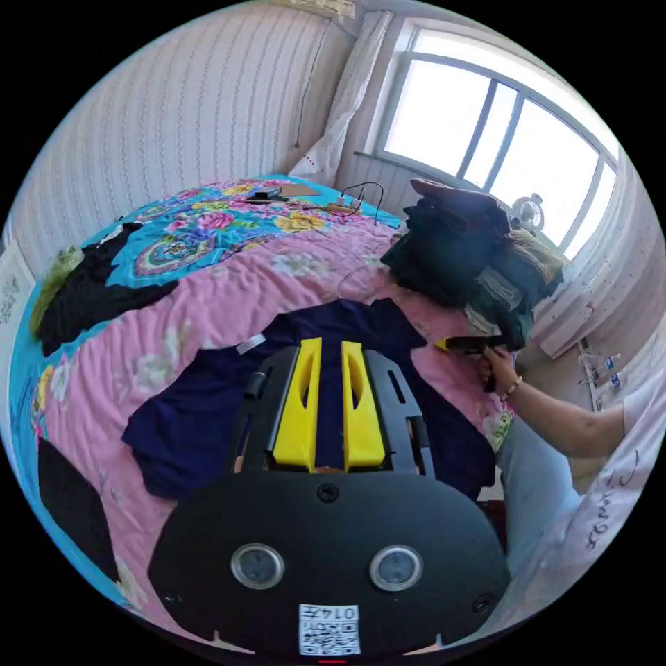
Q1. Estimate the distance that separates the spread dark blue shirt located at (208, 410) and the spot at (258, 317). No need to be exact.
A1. About 20 centimetres

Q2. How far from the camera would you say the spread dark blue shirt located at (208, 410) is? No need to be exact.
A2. About 24 centimetres

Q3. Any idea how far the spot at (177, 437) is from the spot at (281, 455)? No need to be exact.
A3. About 28 centimetres

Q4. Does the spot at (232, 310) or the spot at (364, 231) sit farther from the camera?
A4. The spot at (364, 231)

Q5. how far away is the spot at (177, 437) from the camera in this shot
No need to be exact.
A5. About 21 centimetres

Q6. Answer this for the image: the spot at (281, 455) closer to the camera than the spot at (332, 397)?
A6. Yes

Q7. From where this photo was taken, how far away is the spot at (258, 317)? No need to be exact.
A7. About 37 centimetres

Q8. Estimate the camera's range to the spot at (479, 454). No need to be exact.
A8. About 27 centimetres

